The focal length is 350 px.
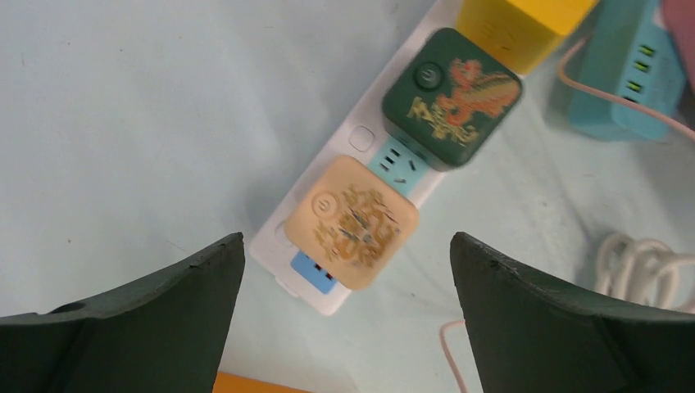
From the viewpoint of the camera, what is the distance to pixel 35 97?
0.312 meters

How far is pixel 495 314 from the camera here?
102 mm

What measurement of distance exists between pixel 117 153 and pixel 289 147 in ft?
0.504

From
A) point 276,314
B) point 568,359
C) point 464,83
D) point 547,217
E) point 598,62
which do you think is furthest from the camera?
point 276,314

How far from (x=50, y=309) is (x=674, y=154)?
51.4 centimetres

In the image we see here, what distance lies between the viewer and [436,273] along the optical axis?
26.6 cm

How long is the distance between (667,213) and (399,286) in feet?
0.641

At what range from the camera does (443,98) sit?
0.179m

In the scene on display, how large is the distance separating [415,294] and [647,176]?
0.607 feet

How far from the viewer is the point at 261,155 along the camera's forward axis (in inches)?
11.20

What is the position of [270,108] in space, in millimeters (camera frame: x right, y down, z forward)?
(-65, -71, 284)

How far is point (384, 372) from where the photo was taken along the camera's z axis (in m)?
0.270

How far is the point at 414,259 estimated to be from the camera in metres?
0.268

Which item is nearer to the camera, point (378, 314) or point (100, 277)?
point (378, 314)

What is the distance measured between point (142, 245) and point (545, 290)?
31.0 cm

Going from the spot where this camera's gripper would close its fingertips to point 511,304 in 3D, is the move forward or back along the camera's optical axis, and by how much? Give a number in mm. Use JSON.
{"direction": "back", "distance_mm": 57}

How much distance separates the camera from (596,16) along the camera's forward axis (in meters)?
0.249

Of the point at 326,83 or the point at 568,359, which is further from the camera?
the point at 326,83

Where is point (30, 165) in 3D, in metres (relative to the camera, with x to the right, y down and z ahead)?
(-0.286, -0.028, 0.312)

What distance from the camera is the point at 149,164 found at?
297 mm

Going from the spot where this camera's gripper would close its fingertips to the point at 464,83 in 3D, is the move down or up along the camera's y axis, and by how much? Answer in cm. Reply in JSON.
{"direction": "up", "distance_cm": 7.6}

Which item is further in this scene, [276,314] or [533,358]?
[276,314]

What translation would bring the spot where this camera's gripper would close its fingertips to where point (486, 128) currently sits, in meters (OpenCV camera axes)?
(0.070, -0.054, 0.028)

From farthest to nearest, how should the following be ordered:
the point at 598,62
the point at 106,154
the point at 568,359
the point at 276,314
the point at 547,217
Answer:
the point at 106,154, the point at 276,314, the point at 547,217, the point at 598,62, the point at 568,359

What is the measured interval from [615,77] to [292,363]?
299mm

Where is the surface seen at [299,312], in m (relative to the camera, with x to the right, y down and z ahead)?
(-0.040, 0.092, 0.279)

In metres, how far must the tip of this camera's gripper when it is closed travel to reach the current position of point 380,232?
0.038
